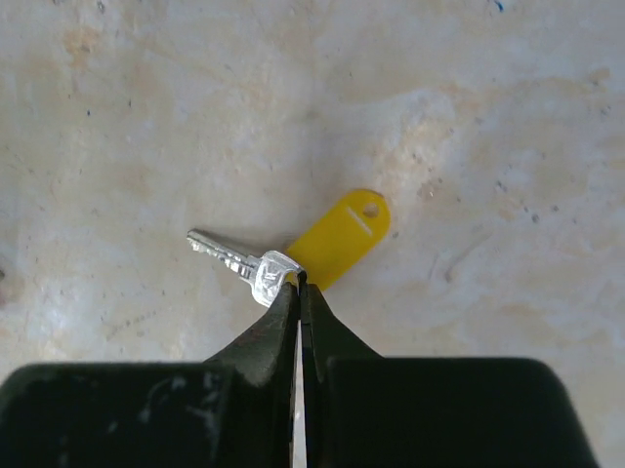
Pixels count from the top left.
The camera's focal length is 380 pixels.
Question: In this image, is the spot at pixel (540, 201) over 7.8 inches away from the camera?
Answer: No

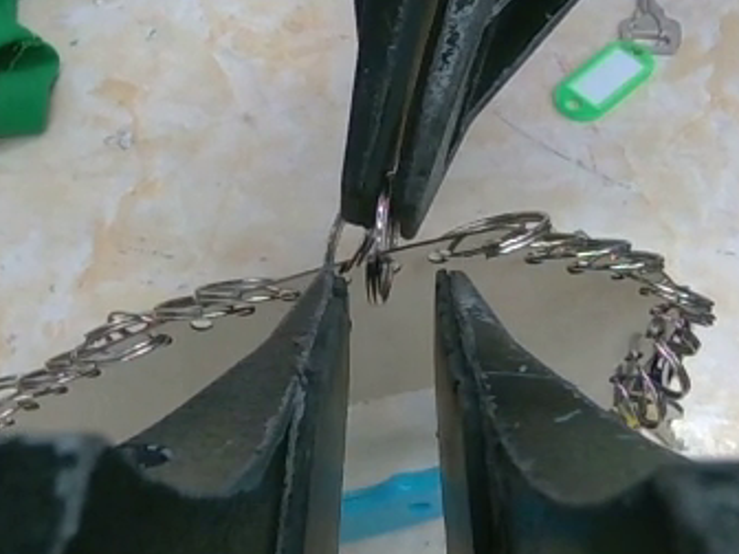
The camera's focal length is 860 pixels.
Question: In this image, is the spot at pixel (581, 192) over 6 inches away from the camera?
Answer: Yes

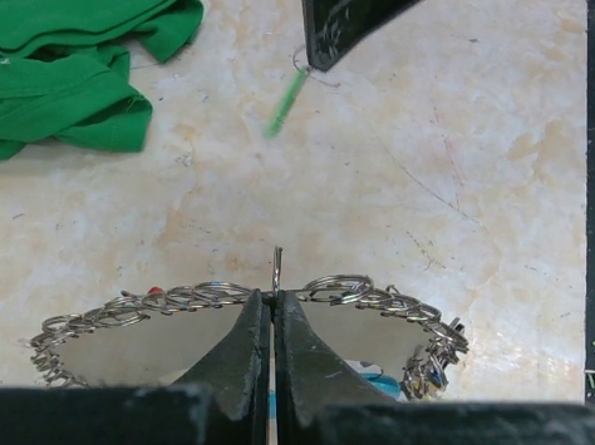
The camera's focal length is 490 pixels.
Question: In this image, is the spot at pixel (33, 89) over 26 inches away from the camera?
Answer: No

